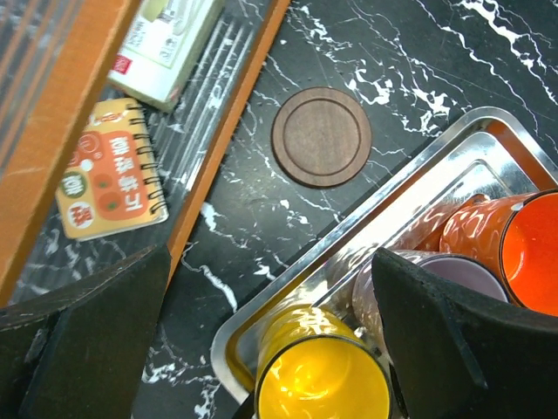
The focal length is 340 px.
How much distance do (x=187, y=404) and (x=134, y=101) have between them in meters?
0.263

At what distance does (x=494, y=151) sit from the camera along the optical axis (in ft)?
1.029

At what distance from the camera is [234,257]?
0.989 ft

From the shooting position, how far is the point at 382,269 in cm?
13.3

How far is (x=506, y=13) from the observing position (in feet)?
1.047

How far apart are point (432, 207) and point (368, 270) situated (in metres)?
0.087

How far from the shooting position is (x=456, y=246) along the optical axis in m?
0.272

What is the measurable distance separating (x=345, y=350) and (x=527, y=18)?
1.147ft

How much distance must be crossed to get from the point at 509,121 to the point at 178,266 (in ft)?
1.060

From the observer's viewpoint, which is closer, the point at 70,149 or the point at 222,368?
the point at 70,149

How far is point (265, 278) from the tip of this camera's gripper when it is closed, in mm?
158

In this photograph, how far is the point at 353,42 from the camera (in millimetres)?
312

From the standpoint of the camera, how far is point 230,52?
0.306 m

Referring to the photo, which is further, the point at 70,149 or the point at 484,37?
the point at 484,37

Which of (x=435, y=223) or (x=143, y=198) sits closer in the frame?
(x=143, y=198)

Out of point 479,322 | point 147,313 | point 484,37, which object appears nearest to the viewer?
point 479,322

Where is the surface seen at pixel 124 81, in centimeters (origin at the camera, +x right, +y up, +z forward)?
(-11.3, 9.9, 25.9)

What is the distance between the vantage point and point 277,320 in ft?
0.962

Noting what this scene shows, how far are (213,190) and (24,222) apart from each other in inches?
6.75

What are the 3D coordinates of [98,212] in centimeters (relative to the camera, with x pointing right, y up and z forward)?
(-14.4, -0.1, 28.0)

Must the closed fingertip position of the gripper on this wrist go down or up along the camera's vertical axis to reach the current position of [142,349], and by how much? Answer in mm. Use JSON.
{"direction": "down", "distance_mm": 30}

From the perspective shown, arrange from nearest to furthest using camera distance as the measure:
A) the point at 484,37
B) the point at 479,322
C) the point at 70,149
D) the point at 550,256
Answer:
the point at 479,322
the point at 70,149
the point at 550,256
the point at 484,37

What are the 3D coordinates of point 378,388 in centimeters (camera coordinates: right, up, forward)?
(7.0, -11.6, 22.4)

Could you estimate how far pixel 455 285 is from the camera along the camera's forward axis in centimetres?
9.8

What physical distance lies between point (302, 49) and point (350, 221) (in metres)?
0.162

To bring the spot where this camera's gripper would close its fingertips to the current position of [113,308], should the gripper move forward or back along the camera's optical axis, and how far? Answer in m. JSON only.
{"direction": "back", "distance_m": 0.051}

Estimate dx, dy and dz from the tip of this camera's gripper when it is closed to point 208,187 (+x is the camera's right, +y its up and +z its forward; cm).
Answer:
(-4.9, 3.9, 12.6)
